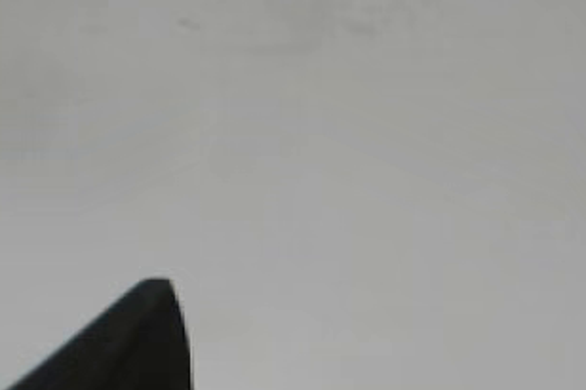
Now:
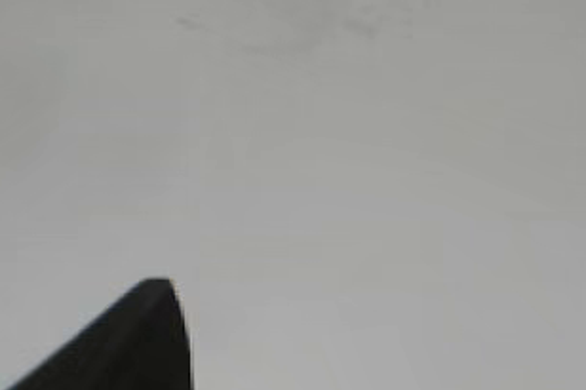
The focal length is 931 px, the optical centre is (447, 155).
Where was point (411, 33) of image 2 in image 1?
[410, 34]
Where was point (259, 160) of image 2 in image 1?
[258, 160]
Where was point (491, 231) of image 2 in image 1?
[489, 231]
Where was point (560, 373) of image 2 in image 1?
[556, 373]
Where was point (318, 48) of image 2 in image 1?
[317, 49]
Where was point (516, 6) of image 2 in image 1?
[514, 7]
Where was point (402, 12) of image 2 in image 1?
[401, 13]
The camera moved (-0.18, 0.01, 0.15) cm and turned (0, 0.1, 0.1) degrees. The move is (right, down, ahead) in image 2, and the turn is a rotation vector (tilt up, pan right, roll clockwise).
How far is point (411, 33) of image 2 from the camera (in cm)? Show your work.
In image 1: (410, 34)
Lens distortion: small
With the camera's turn undone = (410, 34) rotated by (0, -0.1, -0.1) degrees = (408, 34)
Disparity in x = 408 - 411 = -3 px, too small to triangulate
Depth ≈ 44.8 cm
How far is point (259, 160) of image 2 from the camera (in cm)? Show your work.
In image 1: (258, 160)
Lens distortion: small
With the camera's turn undone = (258, 160) rotated by (0, -0.1, -0.1) degrees = (256, 160)
Disparity in x = 256 - 259 = -3 px, too small to triangulate
Depth ≈ 39.8 cm
